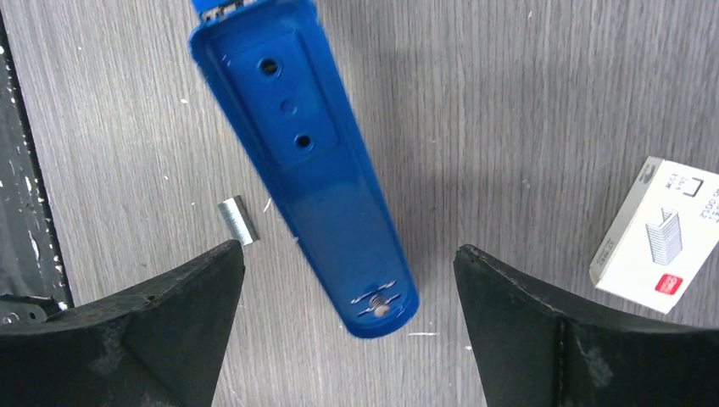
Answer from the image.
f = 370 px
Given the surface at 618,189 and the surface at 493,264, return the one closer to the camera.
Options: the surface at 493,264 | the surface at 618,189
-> the surface at 493,264
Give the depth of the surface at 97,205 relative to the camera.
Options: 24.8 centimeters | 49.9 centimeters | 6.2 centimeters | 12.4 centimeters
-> 24.8 centimeters
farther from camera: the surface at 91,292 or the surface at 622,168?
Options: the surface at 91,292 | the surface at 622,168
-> the surface at 91,292
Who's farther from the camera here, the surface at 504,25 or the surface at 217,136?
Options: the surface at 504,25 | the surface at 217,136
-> the surface at 217,136
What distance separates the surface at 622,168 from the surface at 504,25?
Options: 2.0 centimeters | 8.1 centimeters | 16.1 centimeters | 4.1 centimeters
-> 8.1 centimeters
